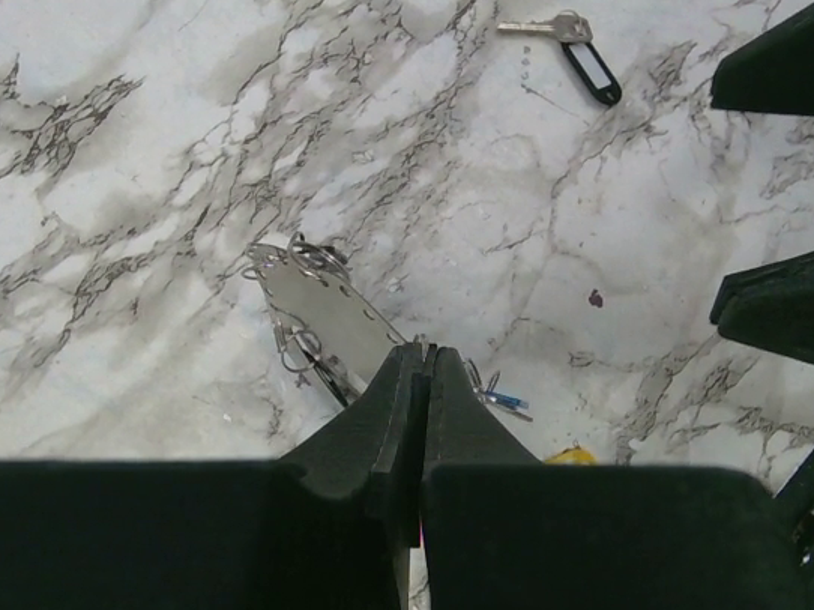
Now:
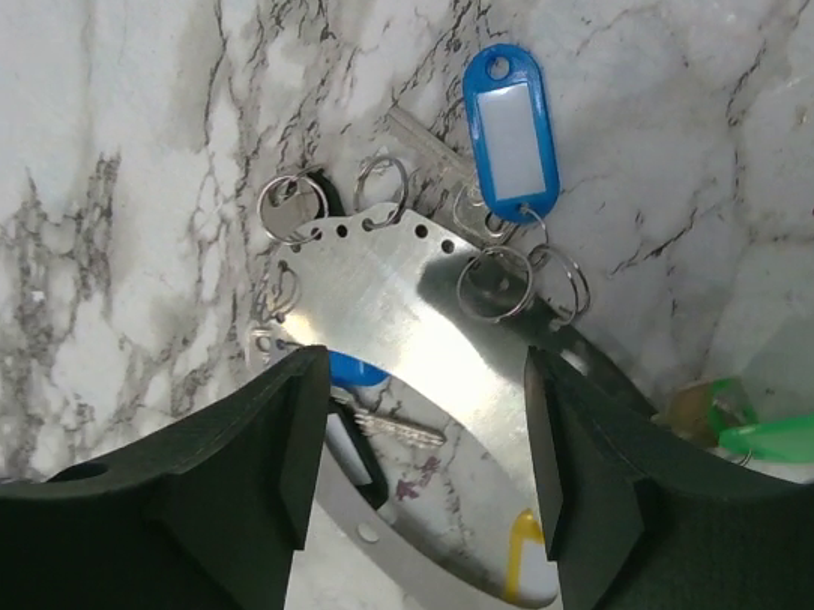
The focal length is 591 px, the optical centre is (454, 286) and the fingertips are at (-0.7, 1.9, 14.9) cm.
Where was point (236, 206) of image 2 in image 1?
[240, 149]
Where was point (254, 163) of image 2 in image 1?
[270, 128]
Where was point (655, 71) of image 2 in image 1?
[524, 164]
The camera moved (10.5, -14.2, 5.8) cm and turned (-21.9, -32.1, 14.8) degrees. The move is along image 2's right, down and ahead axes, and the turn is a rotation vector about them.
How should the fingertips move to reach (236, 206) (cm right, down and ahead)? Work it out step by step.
Match in image 1: (240, 149)
Lens distortion: small
Corrected for the turn = (240, 149) rotated by (21.9, 32.1, -14.8) degrees = (512, -87)
Parallax in y = -87 - 206 = -293 px
Pixels from centre = -87 - 286 = -373 px
Depth = (focal length * move down - pixels from centre * move ahead) / parallax = (591 * (-14.2) - (-373) * 5.8) / (-293) = (-8392.2 - (-2163.4)) / (-293) = -6228.8 / (-293) = 21.3 cm
Right of the camera = (x - centre x) * depth / focal length = (236 - 454) * 21.3 / 591 = -7.9 cm
Down from the camera = (y - centre y) * depth / focal length = (206 - 286) * 21.3 / 591 = -2.9 cm
Offset = (right, down, depth) - fingertips = (-7.9, -2.9, 21.3) - (-0.7, 1.9, 14.9) = (-7.2, -4.8, 6.4) cm
Between the fingers? no
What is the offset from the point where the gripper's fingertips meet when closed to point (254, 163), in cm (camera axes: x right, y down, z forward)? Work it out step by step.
Match in image 1: (270, 128)
Lens distortion: small
Corrected for the turn = (270, 128) rotated by (21.9, 32.1, -14.8) degrees = (535, -129)
Parallax in y = -129 - 163 = -292 px
Pixels from centre = -129 - 286 = -415 px
Depth = (focal length * move down - pixels from centre * move ahead) / parallax = (591 * (-14.2) - (-415) * 5.8) / (-292) = (-8392.2 - (-2407)) / (-292) = -5985.2 / (-292) = 20.5 cm
Right of the camera = (x - centre x) * depth / focal length = (254 - 454) * 20.5 / 591 = -6.9 cm
Down from the camera = (y - centre y) * depth / focal length = (163 - 286) * 20.5 / 591 = -4.3 cm
Offset = (right, down, depth) - fingertips = (-6.9, -4.3, 20.5) - (-0.7, 1.9, 14.9) = (-6.2, -6.2, 5.6) cm
Between the fingers? no
